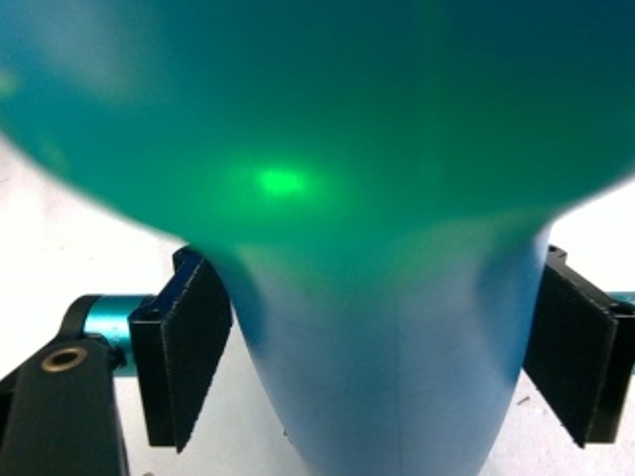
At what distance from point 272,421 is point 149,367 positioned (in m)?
0.091

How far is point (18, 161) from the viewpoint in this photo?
0.870 feet

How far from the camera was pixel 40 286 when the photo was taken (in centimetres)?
20.1

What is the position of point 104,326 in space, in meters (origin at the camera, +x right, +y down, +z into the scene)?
(-0.036, 0.015, 0.073)

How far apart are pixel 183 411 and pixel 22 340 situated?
0.153 metres

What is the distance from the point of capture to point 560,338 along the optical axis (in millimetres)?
79

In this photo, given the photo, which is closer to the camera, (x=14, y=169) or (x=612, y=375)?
(x=612, y=375)

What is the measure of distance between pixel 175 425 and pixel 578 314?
0.071 meters

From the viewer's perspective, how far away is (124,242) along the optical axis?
21.0cm

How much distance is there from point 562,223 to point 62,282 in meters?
0.224

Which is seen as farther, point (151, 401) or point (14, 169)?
point (14, 169)

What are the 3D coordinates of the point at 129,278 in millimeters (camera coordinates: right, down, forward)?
(-85, 19, 196)

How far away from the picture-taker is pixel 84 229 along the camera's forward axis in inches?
8.65

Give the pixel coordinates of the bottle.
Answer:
[374, 149]

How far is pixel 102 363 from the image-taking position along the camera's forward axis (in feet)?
0.201

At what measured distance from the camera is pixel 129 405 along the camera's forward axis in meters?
0.160

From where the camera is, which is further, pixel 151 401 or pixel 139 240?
pixel 139 240

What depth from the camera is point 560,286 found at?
3.14 inches
